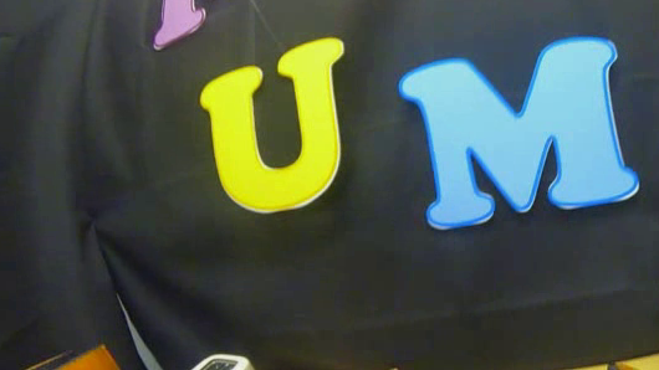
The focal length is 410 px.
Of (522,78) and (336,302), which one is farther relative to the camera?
(336,302)

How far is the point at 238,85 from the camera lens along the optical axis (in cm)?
74.2

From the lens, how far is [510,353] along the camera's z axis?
0.583 meters

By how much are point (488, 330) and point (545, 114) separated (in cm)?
40.4

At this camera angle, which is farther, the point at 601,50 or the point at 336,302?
the point at 336,302

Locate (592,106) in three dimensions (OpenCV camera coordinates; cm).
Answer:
(35.2, -14.0, 47.8)

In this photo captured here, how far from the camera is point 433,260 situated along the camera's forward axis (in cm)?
61.8

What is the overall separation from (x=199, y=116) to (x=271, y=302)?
17.08 inches

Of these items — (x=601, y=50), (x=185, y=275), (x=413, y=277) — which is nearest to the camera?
(x=601, y=50)

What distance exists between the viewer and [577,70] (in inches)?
18.99

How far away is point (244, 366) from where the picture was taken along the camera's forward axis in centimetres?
59.1

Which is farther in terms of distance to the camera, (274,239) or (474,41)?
(274,239)

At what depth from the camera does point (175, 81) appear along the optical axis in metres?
0.823

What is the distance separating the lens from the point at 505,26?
526mm

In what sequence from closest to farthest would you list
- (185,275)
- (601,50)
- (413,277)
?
(601,50) < (413,277) < (185,275)

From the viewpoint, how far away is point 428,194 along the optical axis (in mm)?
607

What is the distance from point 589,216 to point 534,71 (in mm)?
258

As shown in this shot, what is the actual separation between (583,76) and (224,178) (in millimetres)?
642

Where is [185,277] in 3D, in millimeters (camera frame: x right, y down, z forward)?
(-339, 212, 870)

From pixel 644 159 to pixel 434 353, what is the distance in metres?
0.508

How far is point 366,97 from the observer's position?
2.076 ft

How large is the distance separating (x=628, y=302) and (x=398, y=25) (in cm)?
62.0

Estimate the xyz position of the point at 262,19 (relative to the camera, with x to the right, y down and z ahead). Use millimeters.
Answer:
(-150, -346, 710)
